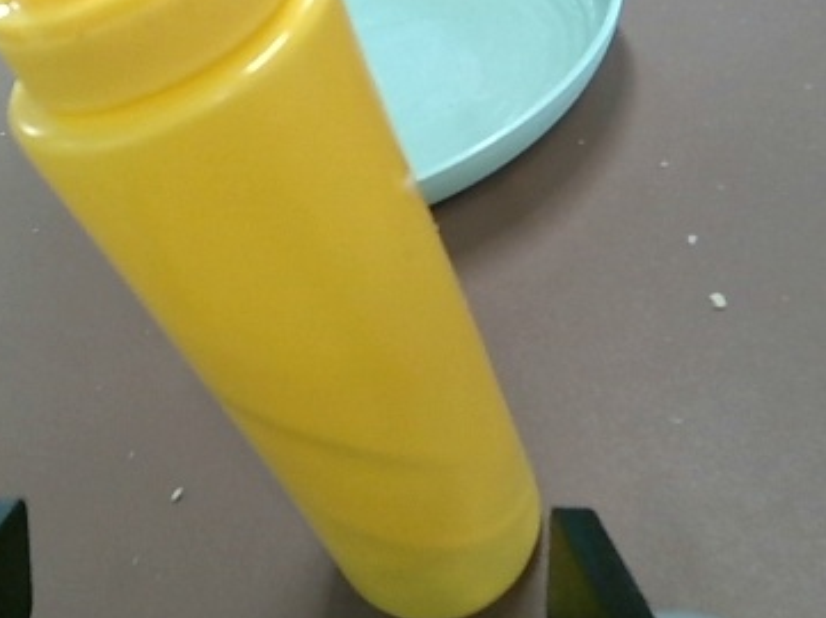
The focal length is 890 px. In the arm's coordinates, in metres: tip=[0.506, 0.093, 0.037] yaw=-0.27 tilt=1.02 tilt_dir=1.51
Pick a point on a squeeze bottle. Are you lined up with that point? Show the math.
Squeeze bottle: at (261, 246)
Spot straight below the gripper: (297, 525)
Offset right in the image ≈ 0.023 m (measured parallel to the ground, though from here the point appears left of the landing spot)
Offset up in the image ≈ -0.003 m
Image right, in the arm's axes = (cos(yaw), sin(yaw)) = (cos(-0.27), sin(-0.27)) = (0.964, -0.267)
Image up, in the arm's axes = (-sin(yaw), cos(yaw)) = (0.267, 0.964)
Move = offset right × image right + offset up × image up = 0.023 × (0.964, -0.267) + (-0.003) × (0.267, 0.964) = (0.021, -0.009) m
Target = tip + move = (0.506, 0.093) + (0.021, -0.009) = (0.527, 0.084) m
Distance to move = √(0.021² + (-0.009)²) = 0.023 m
Lined up (within 0.02 m)? 0.023 ≥ 0.02, so no
